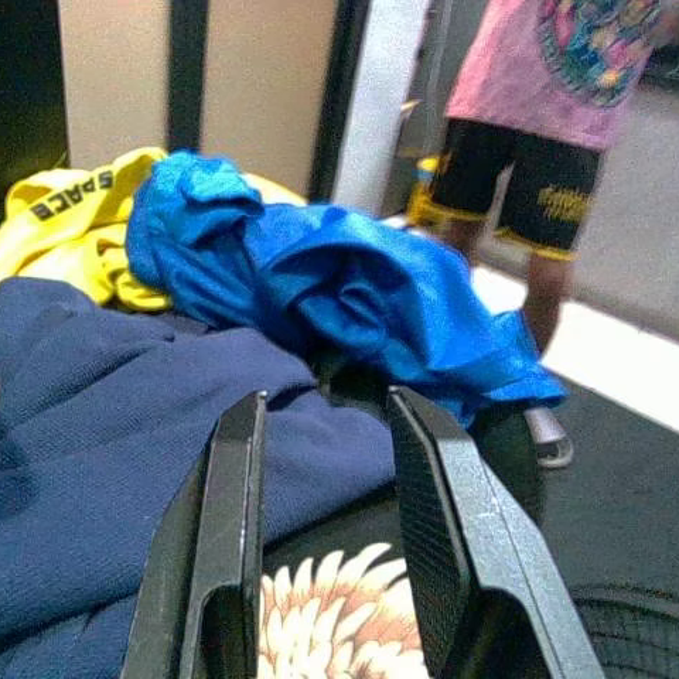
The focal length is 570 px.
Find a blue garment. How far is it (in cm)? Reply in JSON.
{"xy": [335, 290], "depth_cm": 33.6}
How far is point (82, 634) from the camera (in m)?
0.127
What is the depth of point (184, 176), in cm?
36.7
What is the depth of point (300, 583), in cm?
17.7
